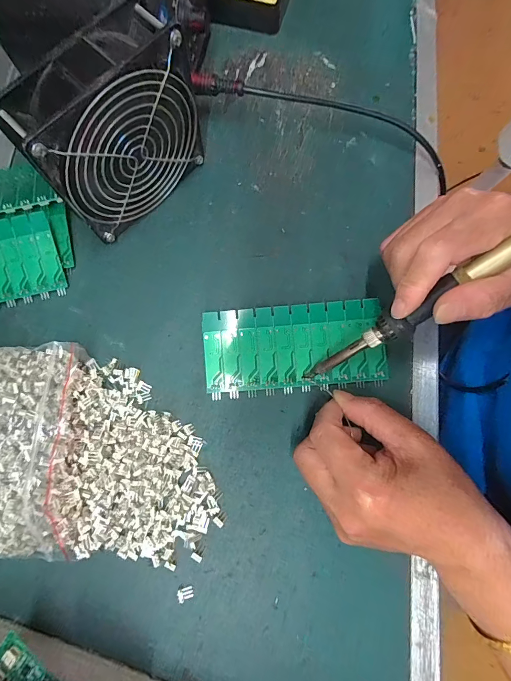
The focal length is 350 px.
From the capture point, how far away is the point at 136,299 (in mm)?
289

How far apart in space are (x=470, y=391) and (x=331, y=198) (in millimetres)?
217

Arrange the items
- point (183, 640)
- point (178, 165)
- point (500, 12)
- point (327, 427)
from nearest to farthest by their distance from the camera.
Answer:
point (327, 427), point (183, 640), point (178, 165), point (500, 12)

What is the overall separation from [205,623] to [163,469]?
107mm

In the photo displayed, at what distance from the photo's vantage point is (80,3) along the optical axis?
23.8 centimetres

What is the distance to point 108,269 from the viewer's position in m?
0.292

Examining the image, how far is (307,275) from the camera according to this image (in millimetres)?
296

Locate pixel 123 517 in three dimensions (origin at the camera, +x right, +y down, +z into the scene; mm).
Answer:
(-95, 126, 246)

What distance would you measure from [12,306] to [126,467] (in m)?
0.165

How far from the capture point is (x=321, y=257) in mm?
300

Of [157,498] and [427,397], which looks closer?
[157,498]

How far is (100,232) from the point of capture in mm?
280

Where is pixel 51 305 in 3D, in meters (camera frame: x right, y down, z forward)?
(-0.173, -0.030, 0.283)

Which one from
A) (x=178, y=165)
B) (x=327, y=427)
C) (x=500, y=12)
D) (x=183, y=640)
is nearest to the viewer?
(x=327, y=427)

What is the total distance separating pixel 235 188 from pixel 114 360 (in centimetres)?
18.2

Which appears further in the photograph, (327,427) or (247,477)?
(247,477)

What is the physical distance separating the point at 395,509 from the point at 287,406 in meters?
0.103

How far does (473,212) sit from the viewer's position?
7.87 inches

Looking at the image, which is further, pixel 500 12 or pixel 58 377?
pixel 500 12

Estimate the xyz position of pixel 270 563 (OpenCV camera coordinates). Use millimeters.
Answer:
(9, 158, 254)

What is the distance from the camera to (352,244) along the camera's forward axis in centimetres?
30.0

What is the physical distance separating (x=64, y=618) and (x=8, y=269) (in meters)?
0.265

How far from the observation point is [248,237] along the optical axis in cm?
30.2
